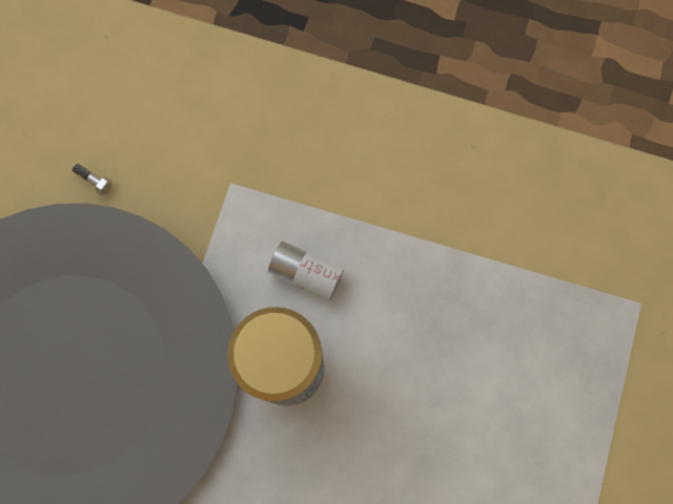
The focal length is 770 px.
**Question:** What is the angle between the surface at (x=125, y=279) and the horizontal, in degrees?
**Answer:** 18

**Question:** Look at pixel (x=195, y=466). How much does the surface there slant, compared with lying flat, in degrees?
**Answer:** 8

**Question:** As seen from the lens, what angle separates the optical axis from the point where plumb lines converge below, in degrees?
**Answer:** 13

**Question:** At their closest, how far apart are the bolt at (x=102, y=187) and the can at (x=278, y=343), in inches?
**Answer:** 6.6

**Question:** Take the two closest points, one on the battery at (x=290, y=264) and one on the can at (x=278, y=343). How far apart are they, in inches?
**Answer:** 1.2

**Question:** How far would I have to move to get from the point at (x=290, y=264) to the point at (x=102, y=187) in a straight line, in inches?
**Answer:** 6.2

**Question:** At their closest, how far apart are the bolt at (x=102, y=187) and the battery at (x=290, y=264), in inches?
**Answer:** 5.4

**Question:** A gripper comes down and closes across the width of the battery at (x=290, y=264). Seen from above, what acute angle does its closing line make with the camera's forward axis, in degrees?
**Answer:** 25

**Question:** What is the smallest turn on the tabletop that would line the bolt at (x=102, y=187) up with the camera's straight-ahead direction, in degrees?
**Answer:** 58

